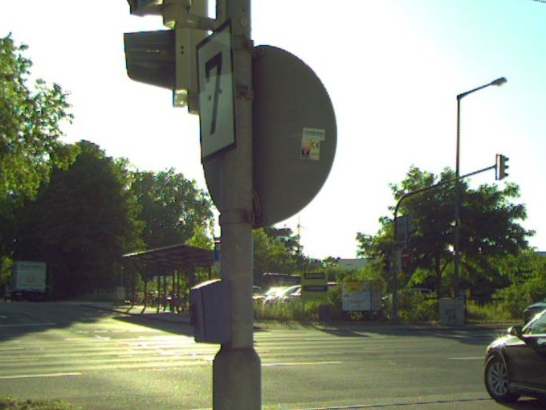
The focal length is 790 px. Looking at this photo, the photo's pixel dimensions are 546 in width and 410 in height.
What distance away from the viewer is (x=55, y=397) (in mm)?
10197

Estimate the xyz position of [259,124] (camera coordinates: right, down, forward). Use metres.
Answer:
(-0.04, -0.25, 2.61)

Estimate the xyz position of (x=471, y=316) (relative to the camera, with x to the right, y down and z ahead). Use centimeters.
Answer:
(878, 474, 3475)

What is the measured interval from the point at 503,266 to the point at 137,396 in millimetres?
32644

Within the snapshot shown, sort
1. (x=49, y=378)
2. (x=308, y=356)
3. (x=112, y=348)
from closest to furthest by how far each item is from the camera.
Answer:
(x=49, y=378) → (x=308, y=356) → (x=112, y=348)

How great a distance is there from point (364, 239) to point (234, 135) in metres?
36.6

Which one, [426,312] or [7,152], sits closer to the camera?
[426,312]

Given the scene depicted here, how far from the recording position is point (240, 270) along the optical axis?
256 centimetres

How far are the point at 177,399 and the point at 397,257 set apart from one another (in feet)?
96.9

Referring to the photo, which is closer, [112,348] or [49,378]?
[49,378]

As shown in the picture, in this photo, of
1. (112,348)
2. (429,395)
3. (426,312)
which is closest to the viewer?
(429,395)

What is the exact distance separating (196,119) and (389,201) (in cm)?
3830

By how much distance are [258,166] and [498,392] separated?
366 inches

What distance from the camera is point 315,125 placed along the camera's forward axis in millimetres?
2652

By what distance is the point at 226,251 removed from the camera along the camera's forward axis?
2549 millimetres

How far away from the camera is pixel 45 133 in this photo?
40847 millimetres

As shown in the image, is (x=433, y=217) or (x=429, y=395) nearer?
(x=429, y=395)

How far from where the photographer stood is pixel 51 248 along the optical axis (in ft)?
249

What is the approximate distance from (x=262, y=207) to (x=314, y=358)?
13.5 metres

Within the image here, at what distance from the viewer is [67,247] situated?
249 feet

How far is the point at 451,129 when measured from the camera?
119ft

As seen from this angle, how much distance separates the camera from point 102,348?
63.1ft

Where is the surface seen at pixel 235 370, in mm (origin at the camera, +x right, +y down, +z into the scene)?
(-674, 2870, 14153)
